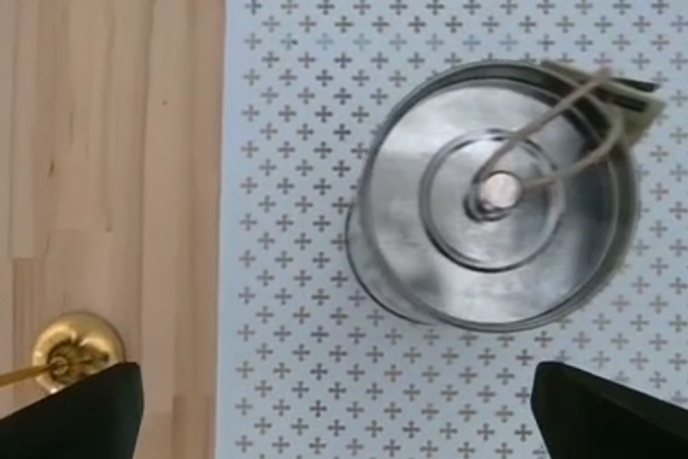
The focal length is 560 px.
Query: What's the left/right, up/down, in/out move that gets the jaws onto the shiny round metal tin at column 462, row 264 (millimeters)? A rough figure will do.
Result: right by 38 millimetres, up by 10 millimetres, forward by 55 millimetres
